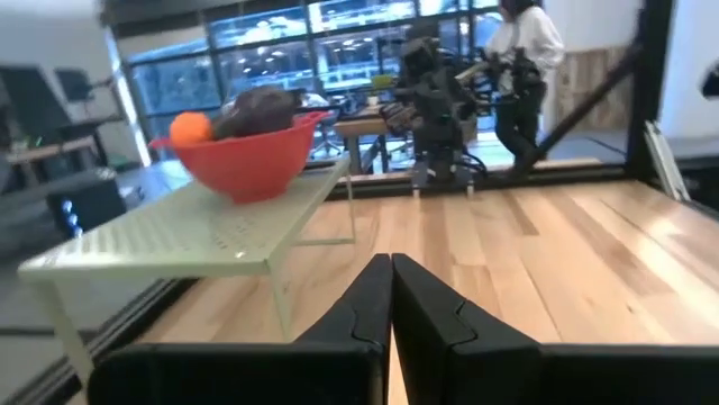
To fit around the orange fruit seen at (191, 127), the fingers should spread 4 centimeters.
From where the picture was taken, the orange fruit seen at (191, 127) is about 35 centimeters away.
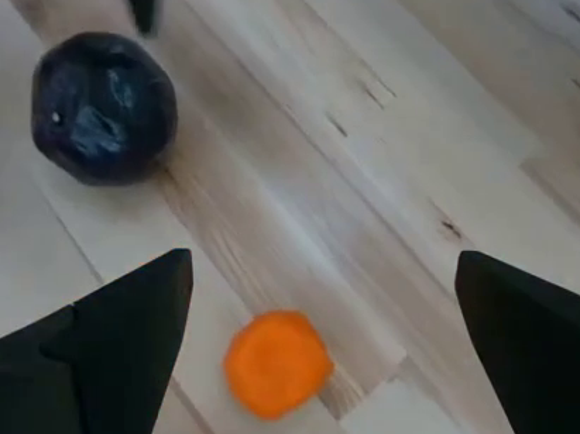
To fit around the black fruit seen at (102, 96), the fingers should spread 6 centimeters.
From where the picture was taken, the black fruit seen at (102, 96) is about 18 centimeters away.
